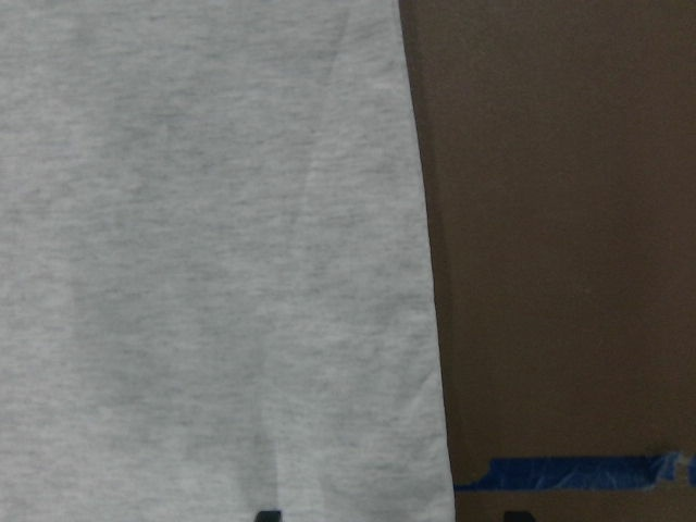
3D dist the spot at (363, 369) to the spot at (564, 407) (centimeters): 6
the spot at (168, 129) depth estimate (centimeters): 16
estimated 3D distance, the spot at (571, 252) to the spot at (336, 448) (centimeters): 9
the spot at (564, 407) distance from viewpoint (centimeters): 15
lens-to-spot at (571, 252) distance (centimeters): 16
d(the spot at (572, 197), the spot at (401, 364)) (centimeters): 7
